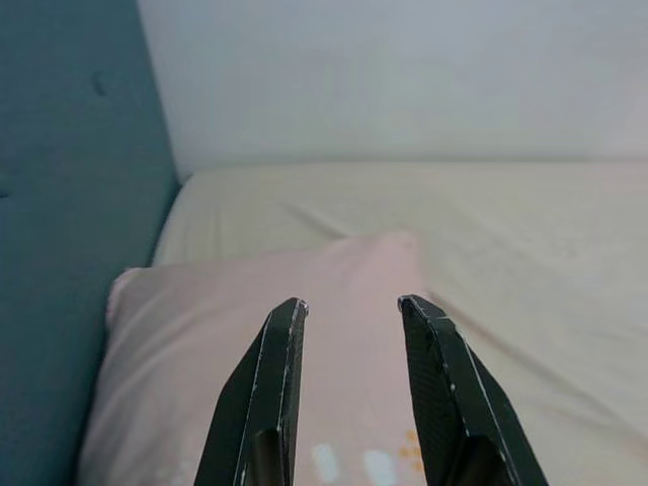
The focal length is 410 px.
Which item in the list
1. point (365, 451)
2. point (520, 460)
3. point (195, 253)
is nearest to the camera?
point (520, 460)

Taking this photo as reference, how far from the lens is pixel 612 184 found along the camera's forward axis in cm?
83.1

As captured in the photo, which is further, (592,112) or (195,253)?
(592,112)

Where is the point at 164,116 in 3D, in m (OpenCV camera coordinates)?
(-0.278, -0.220, 0.725)

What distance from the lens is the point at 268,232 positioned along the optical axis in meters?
0.668

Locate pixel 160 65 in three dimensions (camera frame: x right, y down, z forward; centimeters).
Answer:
(-27.1, -29.4, 68.9)

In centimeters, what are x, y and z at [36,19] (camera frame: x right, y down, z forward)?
(-23.8, -18.6, 34.9)

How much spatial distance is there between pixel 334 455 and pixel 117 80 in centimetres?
49.0

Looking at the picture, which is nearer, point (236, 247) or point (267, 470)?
point (267, 470)

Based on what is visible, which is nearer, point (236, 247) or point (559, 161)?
point (236, 247)

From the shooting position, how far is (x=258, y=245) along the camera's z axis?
64.2 cm

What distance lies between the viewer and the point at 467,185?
2.628ft

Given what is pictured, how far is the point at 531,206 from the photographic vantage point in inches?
30.37

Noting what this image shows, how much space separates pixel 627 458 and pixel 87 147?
2.058 feet

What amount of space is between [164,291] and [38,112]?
188 millimetres

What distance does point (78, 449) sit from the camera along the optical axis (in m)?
0.393

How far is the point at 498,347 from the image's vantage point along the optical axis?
20.39 inches

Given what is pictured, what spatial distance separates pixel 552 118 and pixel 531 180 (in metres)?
0.134

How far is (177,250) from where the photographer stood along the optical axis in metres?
0.626

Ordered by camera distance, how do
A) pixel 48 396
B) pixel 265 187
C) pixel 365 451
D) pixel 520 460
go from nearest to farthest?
pixel 520 460
pixel 365 451
pixel 48 396
pixel 265 187

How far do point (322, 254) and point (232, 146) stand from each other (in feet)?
1.366

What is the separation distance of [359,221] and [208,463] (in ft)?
2.119

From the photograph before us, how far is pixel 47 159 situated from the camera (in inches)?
14.00
